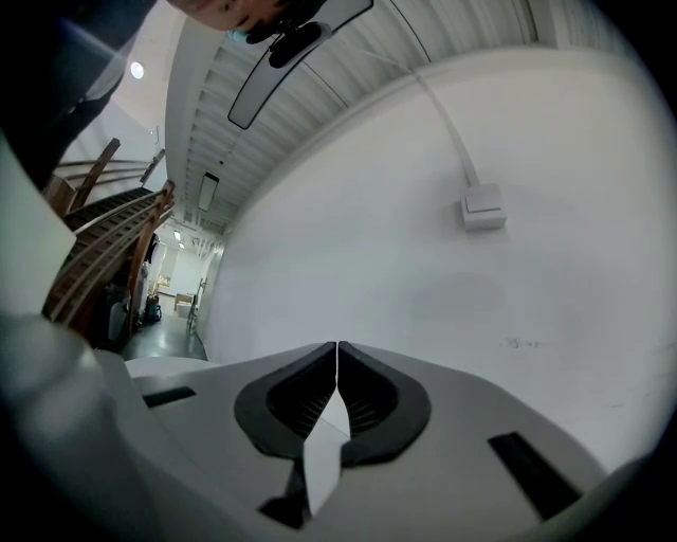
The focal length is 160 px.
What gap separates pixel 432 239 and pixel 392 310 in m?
0.189

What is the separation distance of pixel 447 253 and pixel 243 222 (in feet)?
7.464

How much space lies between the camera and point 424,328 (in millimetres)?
298

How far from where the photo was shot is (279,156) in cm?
167.0

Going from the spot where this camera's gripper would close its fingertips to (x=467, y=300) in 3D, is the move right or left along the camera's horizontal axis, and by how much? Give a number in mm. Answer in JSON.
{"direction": "right", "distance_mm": 259}

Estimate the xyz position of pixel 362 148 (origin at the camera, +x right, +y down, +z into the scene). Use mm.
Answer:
(119, -537, 640)

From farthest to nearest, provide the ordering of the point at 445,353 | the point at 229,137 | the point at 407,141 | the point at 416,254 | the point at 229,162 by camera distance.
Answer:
1. the point at 229,162
2. the point at 229,137
3. the point at 407,141
4. the point at 416,254
5. the point at 445,353

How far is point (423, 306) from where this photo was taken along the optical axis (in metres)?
0.314

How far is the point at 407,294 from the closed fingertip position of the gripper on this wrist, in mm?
293

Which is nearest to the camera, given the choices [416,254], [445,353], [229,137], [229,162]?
[445,353]

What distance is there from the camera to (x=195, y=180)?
83.72 inches

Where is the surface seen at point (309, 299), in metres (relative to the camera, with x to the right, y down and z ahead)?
(-0.097, 0.121, 0.573)

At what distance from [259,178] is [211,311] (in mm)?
2094

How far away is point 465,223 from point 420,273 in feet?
0.469

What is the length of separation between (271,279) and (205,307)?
2594 millimetres

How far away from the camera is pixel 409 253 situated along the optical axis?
0.368m

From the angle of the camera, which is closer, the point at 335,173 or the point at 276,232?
the point at 335,173

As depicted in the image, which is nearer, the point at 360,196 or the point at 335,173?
the point at 360,196

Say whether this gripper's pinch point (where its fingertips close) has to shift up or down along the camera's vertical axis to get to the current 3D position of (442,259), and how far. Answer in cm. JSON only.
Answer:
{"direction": "up", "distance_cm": 6.6}

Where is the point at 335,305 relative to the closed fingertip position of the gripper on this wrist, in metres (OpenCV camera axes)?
(0.006, 0.067, 0.374)

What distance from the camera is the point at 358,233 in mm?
503

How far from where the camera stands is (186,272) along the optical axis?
420.7 cm

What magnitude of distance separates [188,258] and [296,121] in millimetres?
5748

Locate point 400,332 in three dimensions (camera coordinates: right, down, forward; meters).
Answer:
(0.143, 0.150, 0.330)

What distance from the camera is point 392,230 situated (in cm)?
41.9

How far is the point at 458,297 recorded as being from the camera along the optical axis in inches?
10.64
